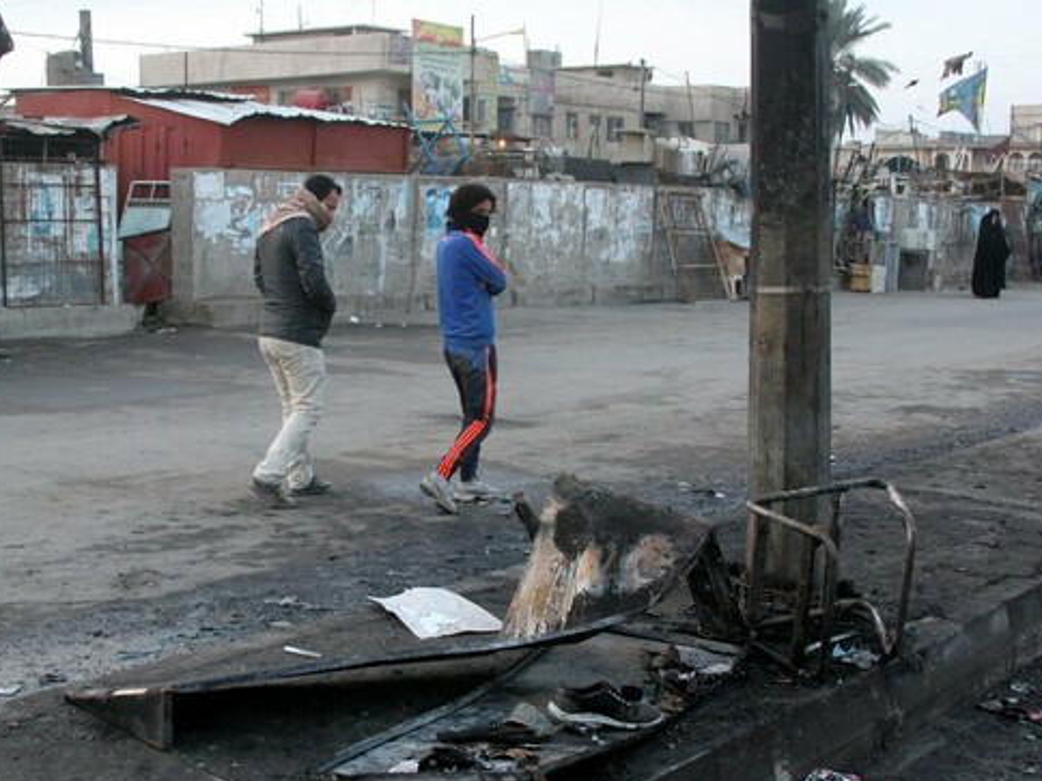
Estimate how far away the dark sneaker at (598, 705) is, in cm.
428.5
